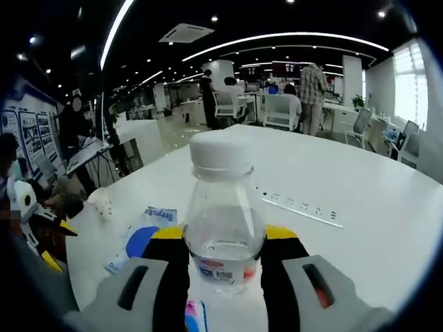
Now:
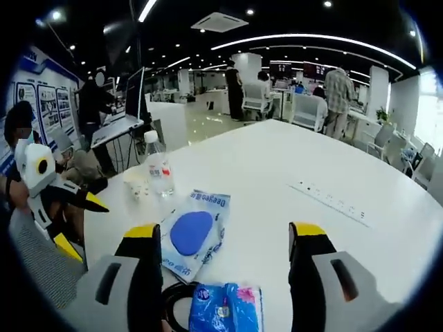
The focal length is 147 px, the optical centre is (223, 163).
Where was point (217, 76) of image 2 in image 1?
[192, 87]
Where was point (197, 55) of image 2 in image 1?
[169, 68]
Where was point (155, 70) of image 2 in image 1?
[130, 88]
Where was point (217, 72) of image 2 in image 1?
[192, 83]
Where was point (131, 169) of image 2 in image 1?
[96, 191]
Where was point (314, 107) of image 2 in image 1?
[286, 105]
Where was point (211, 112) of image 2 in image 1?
[188, 124]
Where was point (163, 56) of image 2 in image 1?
[136, 72]
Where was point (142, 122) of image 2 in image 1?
[107, 145]
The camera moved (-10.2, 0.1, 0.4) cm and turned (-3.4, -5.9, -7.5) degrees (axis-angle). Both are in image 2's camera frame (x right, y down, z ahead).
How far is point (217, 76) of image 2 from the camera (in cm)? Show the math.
Match in image 1: (192, 87)
Lens distortion: too large to triangulate
Estimated depth ≈ 513.2 cm
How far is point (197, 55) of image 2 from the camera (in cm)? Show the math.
Match in image 1: (169, 68)
Lens distortion: too large to triangulate
Estimated depth ≈ 468.4 cm
